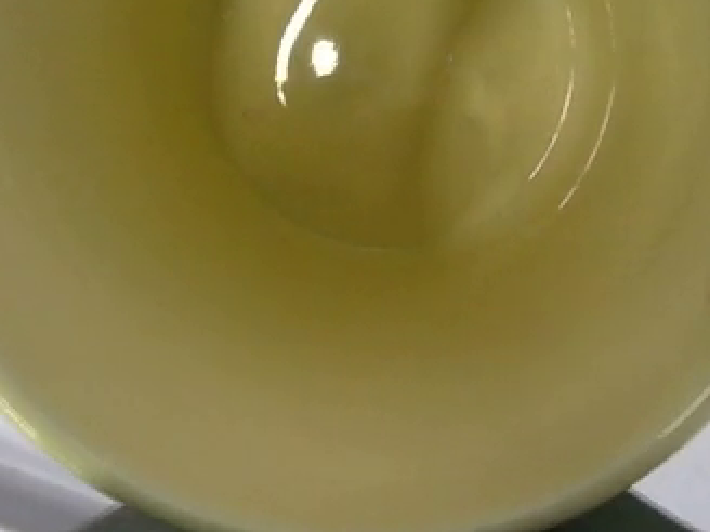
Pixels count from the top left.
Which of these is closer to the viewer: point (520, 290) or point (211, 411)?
point (211, 411)
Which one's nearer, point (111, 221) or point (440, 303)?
point (111, 221)
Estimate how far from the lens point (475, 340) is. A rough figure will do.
108mm
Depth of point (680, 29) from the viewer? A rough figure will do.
91mm
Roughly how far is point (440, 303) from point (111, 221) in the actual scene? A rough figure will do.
48mm
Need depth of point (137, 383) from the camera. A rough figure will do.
88mm
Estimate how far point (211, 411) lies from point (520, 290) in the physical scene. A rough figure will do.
47mm
